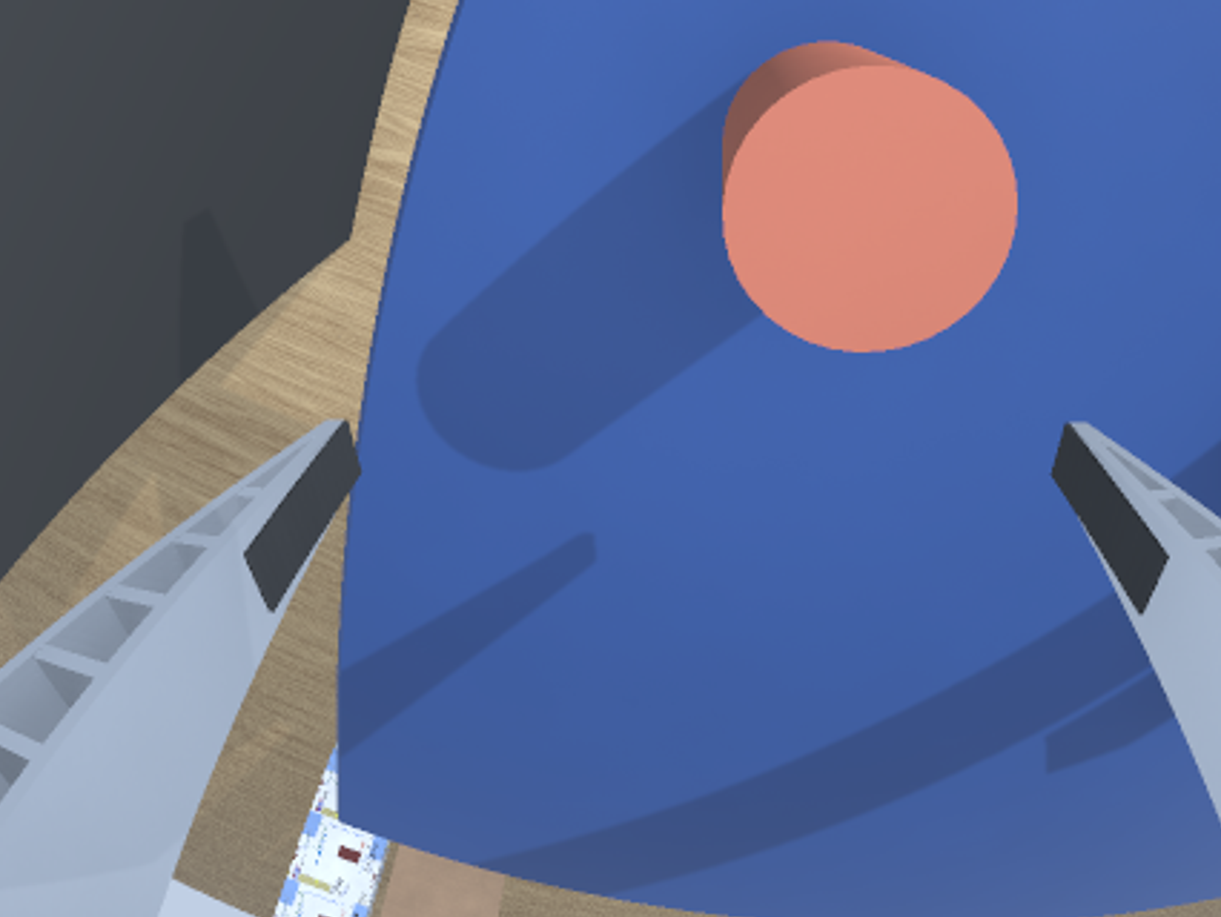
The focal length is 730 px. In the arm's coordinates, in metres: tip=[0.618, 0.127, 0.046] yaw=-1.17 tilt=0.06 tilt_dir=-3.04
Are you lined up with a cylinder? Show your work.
Cylinder: pixel (861, 199)
Going straight down, the gripper lands at: (711, 287)
Offset right in the picture ~ 0.019 m
Offset up in the picture ~ 0.033 m
Picture right, in the arm's axes = (cos(yaw), sin(yaw)) = (cos(-1.17), sin(-1.17)) = (0.390, -0.921)
Picture up, in the arm's axes = (-sin(yaw), cos(yaw)) = (0.921, 0.390)
Move = offset right * picture right + offset up * picture up = 0.019 * (0.390, -0.921) + 0.033 * (0.921, 0.390) = (0.038, -0.005) m
New position = tip + move = (0.618, 0.127) + (0.038, -0.005) = (0.656, 0.122) m
Distance to move = sqrt(0.038**2 + (-0.005)**2) = 0.038 m
Lined up (within 0.02 m)? 0.038 >= 0.02, so no
